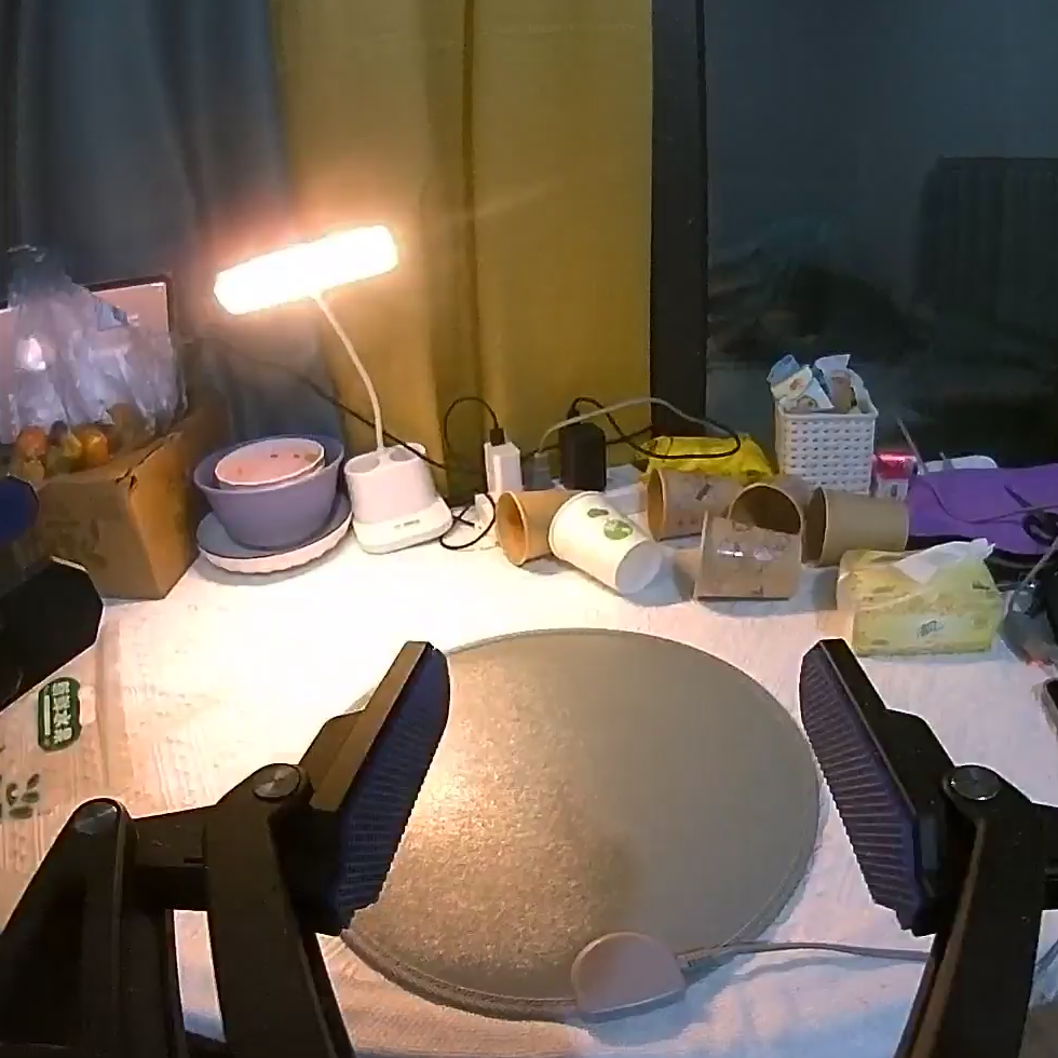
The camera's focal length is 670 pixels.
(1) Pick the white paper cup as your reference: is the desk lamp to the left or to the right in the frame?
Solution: left
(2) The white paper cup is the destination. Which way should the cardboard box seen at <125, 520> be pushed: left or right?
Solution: right
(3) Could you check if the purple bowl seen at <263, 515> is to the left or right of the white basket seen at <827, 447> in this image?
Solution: left
